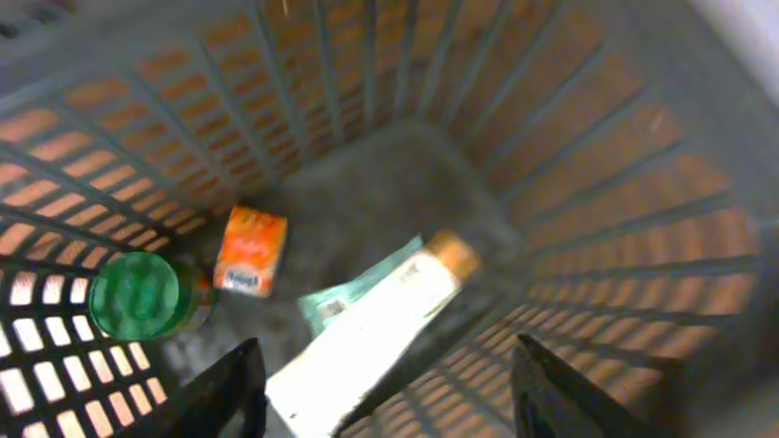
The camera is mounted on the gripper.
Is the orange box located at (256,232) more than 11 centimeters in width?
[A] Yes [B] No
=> [B] No
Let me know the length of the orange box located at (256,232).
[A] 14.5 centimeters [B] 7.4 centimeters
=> [B] 7.4 centimeters
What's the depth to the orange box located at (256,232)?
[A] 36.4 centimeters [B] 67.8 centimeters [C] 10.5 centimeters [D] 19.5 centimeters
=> [A] 36.4 centimeters
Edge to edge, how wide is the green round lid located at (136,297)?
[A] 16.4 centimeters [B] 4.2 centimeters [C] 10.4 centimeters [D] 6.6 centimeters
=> [D] 6.6 centimeters
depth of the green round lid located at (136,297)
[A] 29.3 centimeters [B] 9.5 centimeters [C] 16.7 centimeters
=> [A] 29.3 centimeters
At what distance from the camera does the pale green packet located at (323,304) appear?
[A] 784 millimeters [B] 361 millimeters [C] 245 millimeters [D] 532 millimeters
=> [B] 361 millimeters
